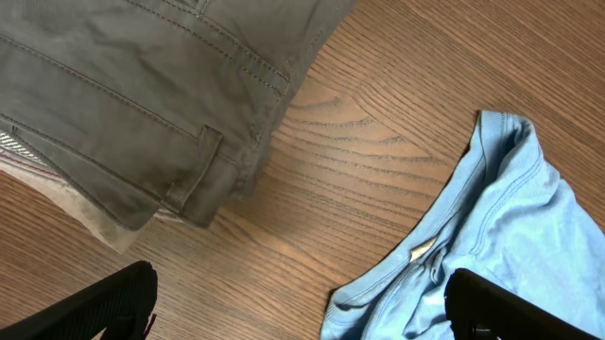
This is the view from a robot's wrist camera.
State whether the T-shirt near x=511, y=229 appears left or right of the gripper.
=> right
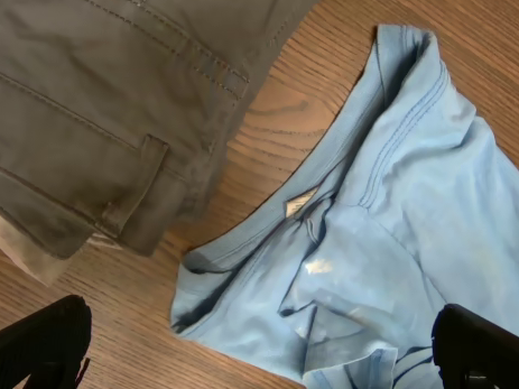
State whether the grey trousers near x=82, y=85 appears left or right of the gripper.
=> left
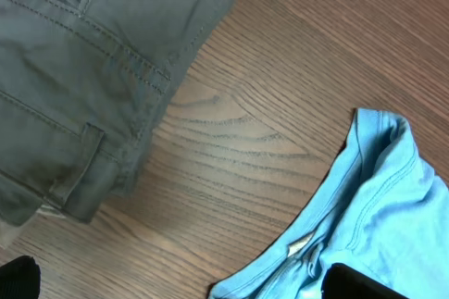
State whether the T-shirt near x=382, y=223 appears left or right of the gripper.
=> right
